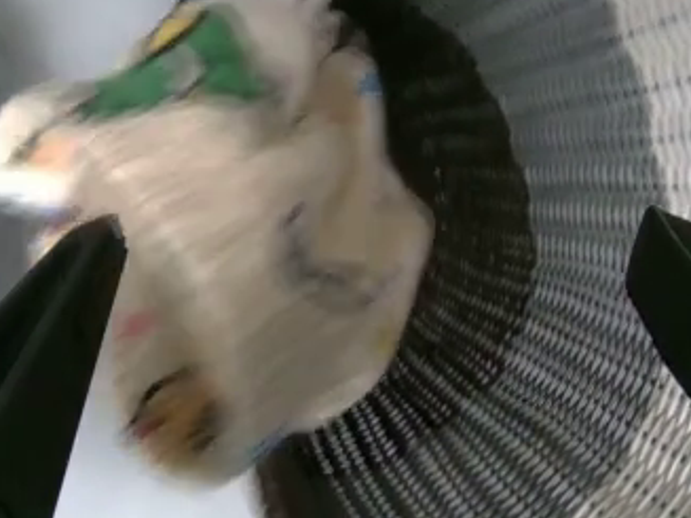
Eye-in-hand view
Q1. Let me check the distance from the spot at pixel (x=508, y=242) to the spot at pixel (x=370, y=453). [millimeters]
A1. approximately 221 mm

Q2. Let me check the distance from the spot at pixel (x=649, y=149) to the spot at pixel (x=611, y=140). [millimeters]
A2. approximately 32 mm

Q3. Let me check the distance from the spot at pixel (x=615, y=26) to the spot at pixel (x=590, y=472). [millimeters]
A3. approximately 302 mm

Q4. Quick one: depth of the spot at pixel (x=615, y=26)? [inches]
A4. approximately 16.5 in

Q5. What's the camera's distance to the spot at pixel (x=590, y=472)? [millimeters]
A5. approximately 494 mm

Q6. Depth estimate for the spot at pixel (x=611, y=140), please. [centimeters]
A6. approximately 46.9 cm

